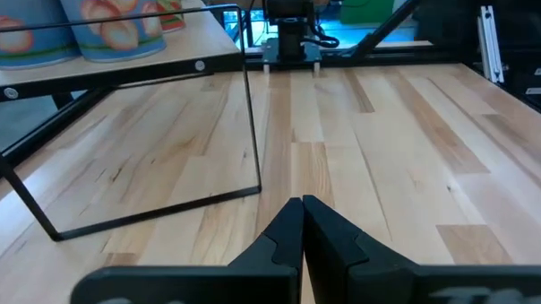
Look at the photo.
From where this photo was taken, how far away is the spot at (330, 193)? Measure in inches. 12.1
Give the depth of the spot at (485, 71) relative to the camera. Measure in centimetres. 53.8
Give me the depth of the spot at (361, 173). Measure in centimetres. 33.0
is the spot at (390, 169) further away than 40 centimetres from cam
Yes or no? No
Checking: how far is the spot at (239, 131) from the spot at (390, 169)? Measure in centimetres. 20.9
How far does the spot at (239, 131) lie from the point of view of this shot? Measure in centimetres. 42.1
